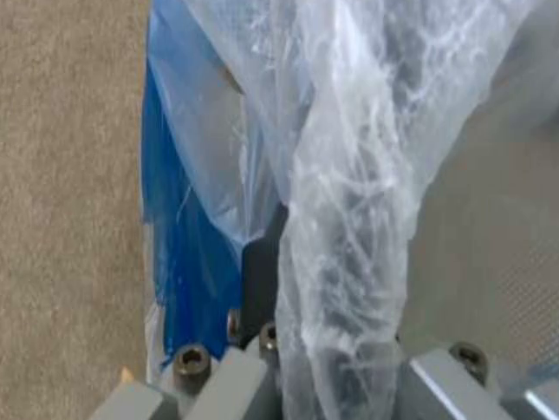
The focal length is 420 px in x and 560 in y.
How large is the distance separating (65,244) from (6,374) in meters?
0.102

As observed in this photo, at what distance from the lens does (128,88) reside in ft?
1.360

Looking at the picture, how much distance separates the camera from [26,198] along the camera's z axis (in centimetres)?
37.9

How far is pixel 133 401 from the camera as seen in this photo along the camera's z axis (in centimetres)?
7.9

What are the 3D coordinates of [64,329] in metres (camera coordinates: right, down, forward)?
(-0.203, 0.084, 0.383)

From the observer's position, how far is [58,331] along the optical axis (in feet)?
1.250

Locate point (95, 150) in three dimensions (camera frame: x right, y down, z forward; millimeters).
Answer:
(-178, -43, 401)

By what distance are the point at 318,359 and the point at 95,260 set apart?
357 millimetres

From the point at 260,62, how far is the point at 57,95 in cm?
33.3

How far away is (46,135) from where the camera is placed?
1.271ft

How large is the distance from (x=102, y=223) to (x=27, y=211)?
6.7cm

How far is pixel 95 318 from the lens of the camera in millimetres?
392

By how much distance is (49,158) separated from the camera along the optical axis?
387 millimetres

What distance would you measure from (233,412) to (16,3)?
1.394 ft

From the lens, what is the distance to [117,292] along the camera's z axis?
400 mm

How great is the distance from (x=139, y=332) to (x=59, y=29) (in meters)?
0.231

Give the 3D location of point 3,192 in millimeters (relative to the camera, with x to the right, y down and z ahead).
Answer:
(-253, -12, 373)

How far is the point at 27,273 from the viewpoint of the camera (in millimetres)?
375
